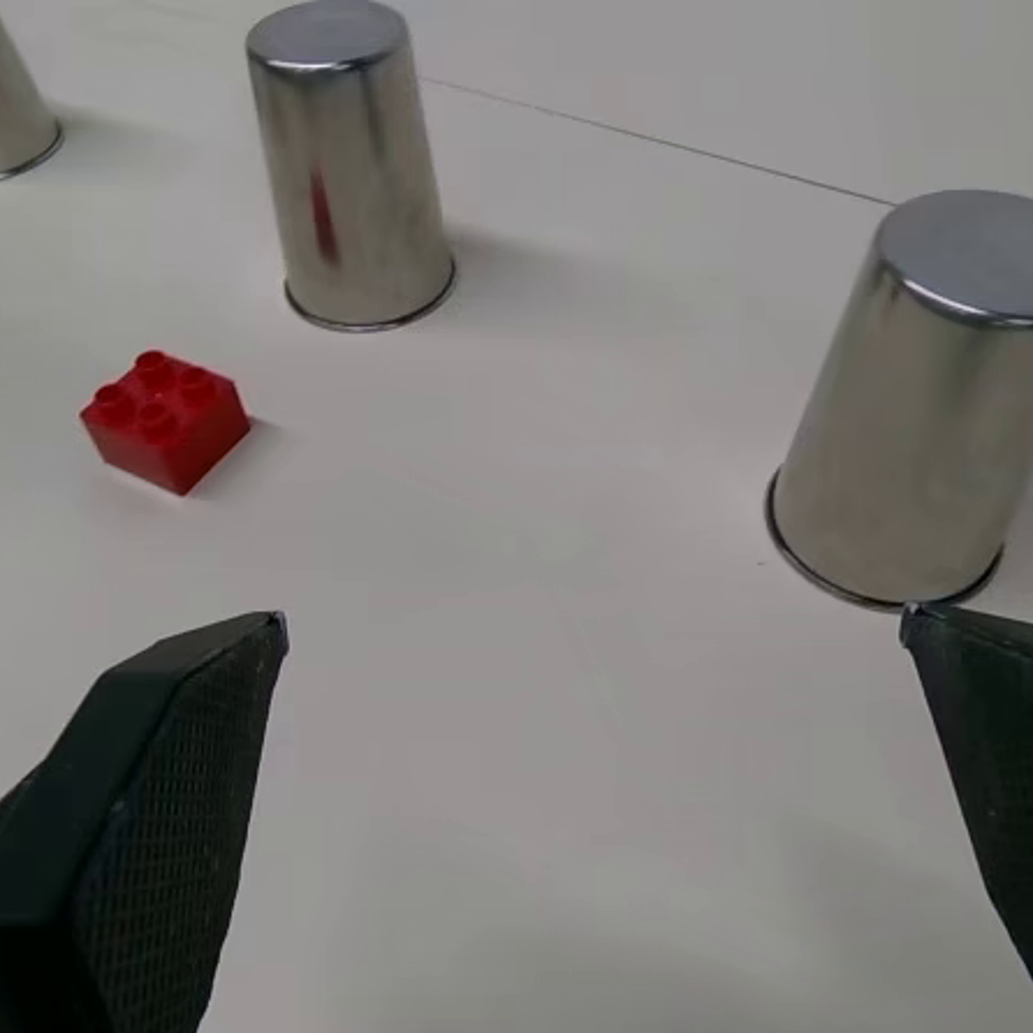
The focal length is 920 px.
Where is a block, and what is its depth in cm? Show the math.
Position in the image: (163, 422)
Opposite edges: (123, 375), (211, 463)
Size in pixels = √((211 - 123)² + (463 - 375)²) = 124 px
Physical size ≈ 3.4 cm
Depth = focal length · physical size / size in pixels = 920 · 3.4 / 124 = 25.2 cm
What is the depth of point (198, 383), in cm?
24.4
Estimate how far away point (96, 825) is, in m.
0.06
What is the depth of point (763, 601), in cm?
22.6
